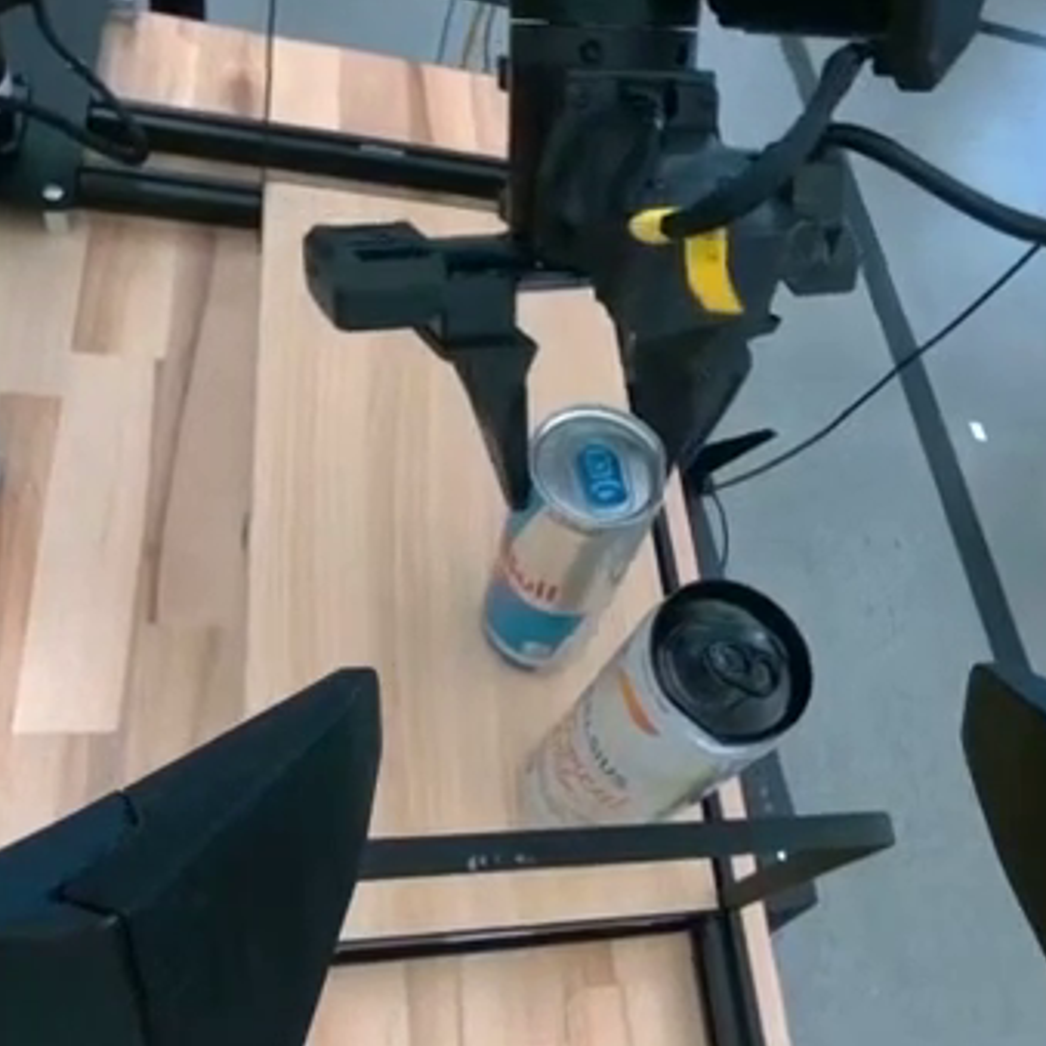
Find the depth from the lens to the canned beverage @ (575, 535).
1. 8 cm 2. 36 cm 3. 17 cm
2
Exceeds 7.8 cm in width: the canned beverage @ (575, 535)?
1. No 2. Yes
1
